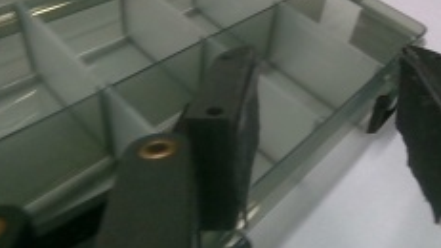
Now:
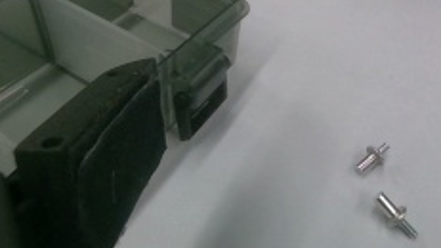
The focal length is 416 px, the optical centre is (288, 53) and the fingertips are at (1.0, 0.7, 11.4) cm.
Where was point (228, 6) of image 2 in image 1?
[407, 38]
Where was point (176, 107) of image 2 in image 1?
[375, 106]
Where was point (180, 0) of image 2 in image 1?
[363, 28]
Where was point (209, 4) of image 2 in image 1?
[389, 34]
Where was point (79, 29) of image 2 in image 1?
[307, 38]
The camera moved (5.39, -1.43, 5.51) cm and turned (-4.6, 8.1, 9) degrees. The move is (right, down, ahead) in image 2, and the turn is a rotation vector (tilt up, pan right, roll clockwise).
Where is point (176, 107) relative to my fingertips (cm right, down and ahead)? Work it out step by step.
Same point in image 1: (375, 106)
Lens distortion: small
Corrected for the turn = (375, 106) rotated by (4.6, -8.1, -9) degrees = (319, 62)
Disparity in x = 319 − 176 = 143 px
Pixels from centre = 319 − 288 = 31 px
Depth = (focal length × move right − pixels from centre × move ahead) ÷ disparity = (416 × 5.39 − 31 × 5.51) ÷ 143 = (2242.24 − 170.81) ÷ 143 = 2071.43 ÷ 143 = 14.5 cm
Right of the camera = (x − centre x) × depth ÷ focal length = (176 − 288) × 14.5 ÷ 416 = -3.9 cm
Down from the camera = (y − centre y) × depth ÷ focal length = (107 − 53) × 14.5 ÷ 416 = 1.9 cm
Offset = (right, down, depth) − fingertips = (-3.9, 1.9, 14.5) − (1.0, 0.7, 11.4) = (-4.9, 1.2, 3.1) cm
If I closed now, would that point be between the fingertips? no
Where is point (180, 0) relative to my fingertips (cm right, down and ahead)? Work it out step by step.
Same point in image 1: (363, 28)
Lens distortion: small
Corrected for the turn = (363, 28) rotated by (4.6, -8.1, -9) degrees = (297, -12)
Disparity in x = 297 − 180 = 117 px
Pixels from centre = 297 − 288 = 9 px
Depth = (focal length × move right − pixels from centre × move ahead) ÷ disparity = (416 × 5.39 − 9 × 5.51) ÷ 117 = (2242.24 − 49.59) ÷ 117 = 2192.65 ÷ 117 = 18.7 cm
Right of the camera = (x − centre x) × depth ÷ focal length = (180 − 288) × 18.7 ÷ 416 = -4.9 cm
Down from the camera = (y − centre y) × depth ÷ focal length = (0 − 53) × 18.7 ÷ 416 = -2.4 cm
Offset = (right, down, depth) − fingertips = (-4.9, -2.4, 18.7) − (1.0, 0.7, 11.4) = (-5.9, -3.1, 7.3) cm
If I closed now, would that point be between the fingertips? no
